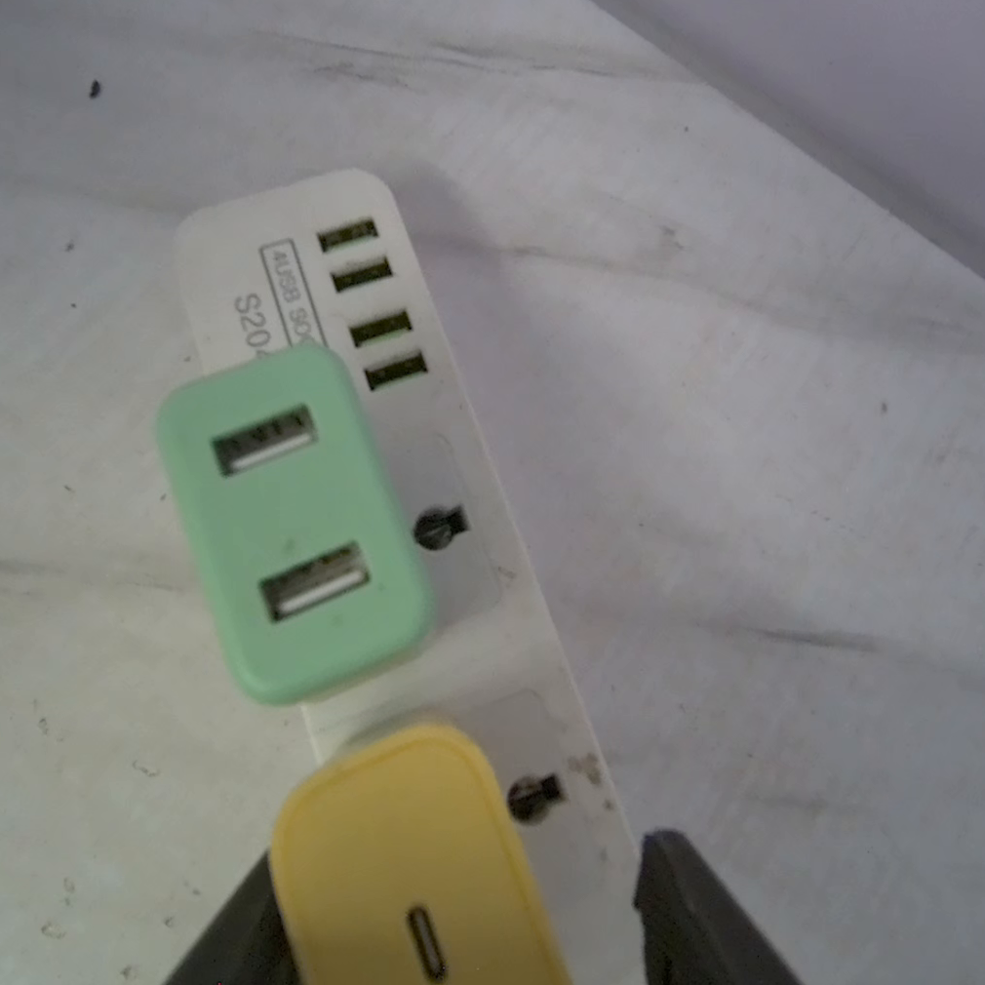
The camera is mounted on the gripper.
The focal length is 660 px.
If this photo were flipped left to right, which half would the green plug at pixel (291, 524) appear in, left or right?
right
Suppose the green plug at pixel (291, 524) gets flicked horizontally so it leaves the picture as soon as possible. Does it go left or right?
left
